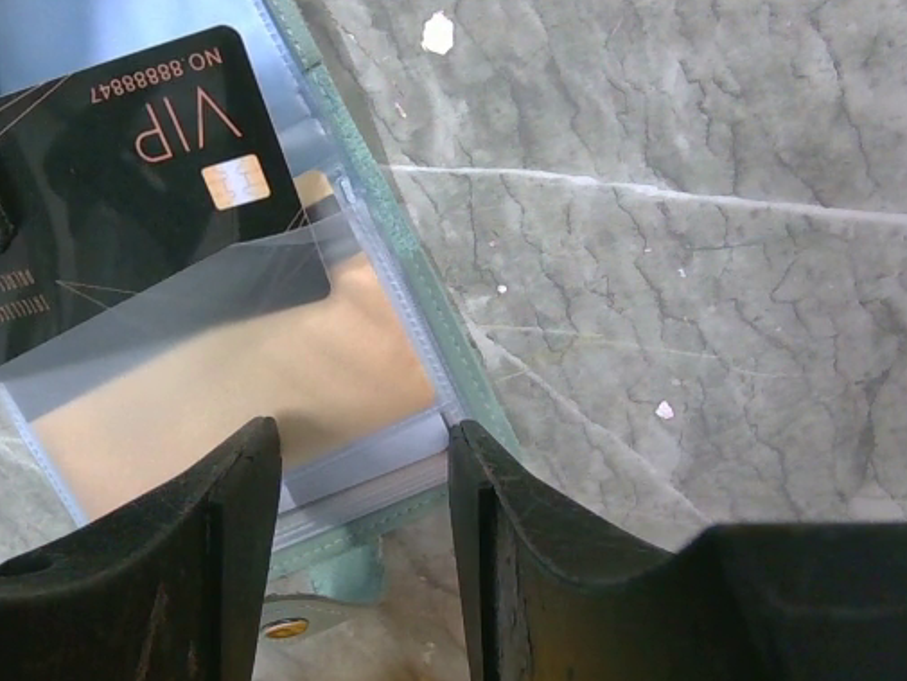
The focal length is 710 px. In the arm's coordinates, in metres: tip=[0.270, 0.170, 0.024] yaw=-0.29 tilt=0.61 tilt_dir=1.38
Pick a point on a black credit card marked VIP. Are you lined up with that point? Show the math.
Black credit card marked VIP: pixel (108, 171)
Where the gripper would land if it went straight down: (376, 425)
Offset right in the picture ≈ -0.049 m
Offset up in the picture ≈ 0.052 m
Picture right, in the arm's axes = (cos(yaw), sin(yaw)) = (cos(-0.29), sin(-0.29)) = (0.958, -0.286)
Picture up, in the arm's axes = (-sin(yaw), cos(yaw)) = (0.286, 0.958)
Move = offset right · picture right + offset up · picture up = -0.049 · (0.958, -0.286) + 0.052 · (0.286, 0.958) = (-0.032, 0.064) m
New position = tip + move = (0.270, 0.170) + (-0.032, 0.064) = (0.238, 0.234) m
Distance to move = √((-0.032)² + 0.064²) = 0.072 m
Lined up (within 0.02 m)? 0.072 ≥ 0.02, so no
